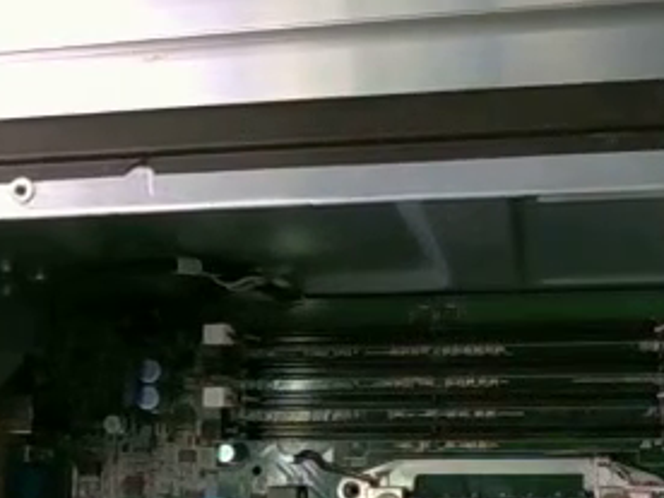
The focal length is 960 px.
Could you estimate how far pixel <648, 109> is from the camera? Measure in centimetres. Approximately 15.7 cm.
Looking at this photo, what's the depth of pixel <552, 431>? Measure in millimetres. Approximately 291 mm.
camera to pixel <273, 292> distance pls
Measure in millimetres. Approximately 314 mm.
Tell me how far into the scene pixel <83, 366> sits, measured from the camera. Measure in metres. Approximately 0.330 m.
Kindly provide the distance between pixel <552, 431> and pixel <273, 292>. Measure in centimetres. Approximately 10.0 cm.
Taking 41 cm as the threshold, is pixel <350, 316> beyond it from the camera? No.
